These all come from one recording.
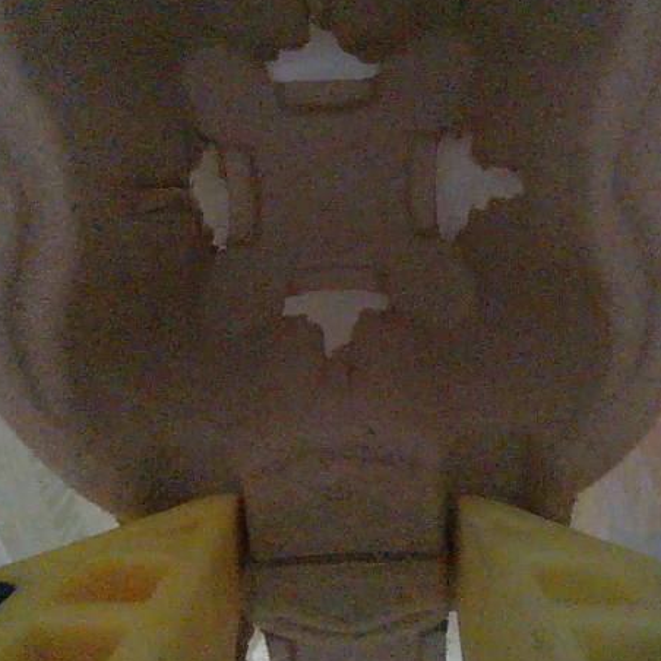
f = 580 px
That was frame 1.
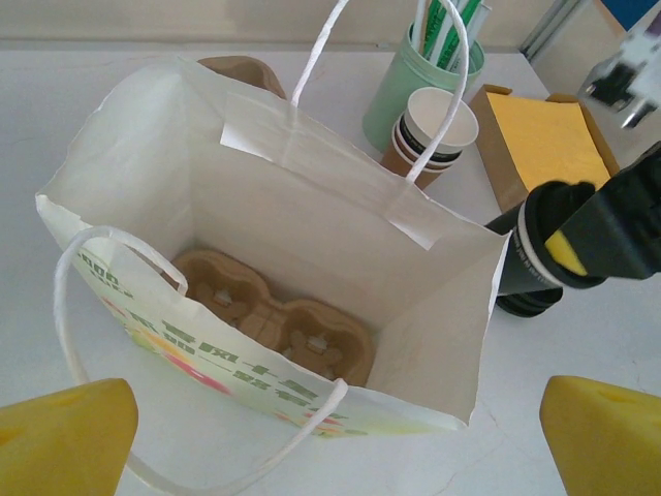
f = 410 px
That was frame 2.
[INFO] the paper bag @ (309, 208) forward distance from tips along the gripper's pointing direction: 20.6 centimeters.
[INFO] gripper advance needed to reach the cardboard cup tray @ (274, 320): 25.1 centimeters.
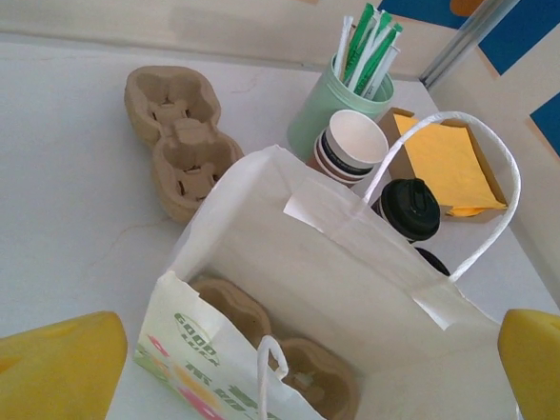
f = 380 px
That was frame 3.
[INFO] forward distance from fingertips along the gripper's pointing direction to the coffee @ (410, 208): 35.1 centimeters.
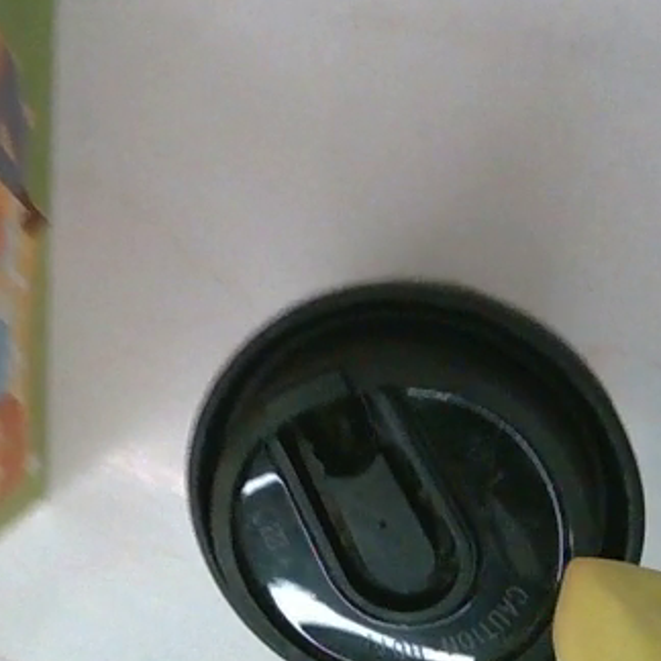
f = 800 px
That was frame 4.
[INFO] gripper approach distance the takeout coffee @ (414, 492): 4.7 centimeters.
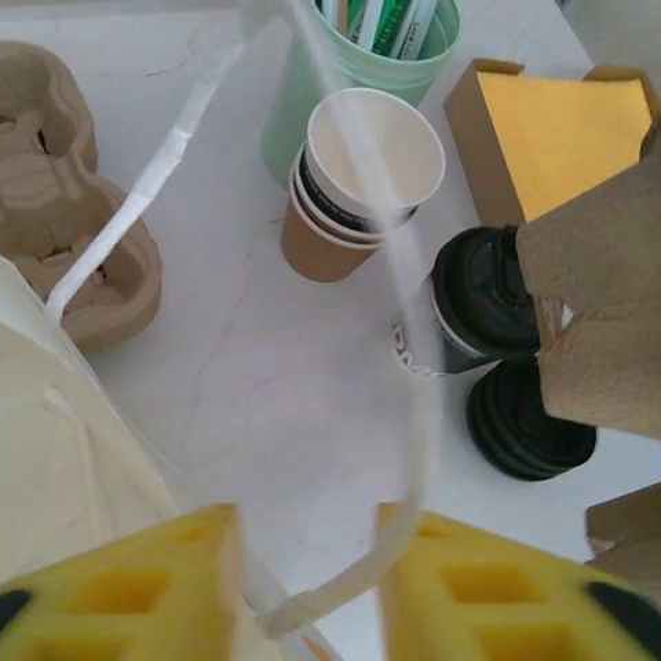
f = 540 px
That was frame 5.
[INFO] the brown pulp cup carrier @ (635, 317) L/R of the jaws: Right.
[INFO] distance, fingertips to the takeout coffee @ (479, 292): 25.8 centimeters.
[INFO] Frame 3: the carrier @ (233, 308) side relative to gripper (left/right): Left.
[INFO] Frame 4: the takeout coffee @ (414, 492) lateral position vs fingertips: 3.4 centimeters right.
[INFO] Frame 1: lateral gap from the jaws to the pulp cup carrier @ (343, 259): 0.1 centimeters left.
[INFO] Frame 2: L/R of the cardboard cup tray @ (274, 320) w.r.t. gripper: Left.
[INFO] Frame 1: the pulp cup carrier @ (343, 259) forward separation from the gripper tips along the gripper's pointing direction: 3.6 centimeters.
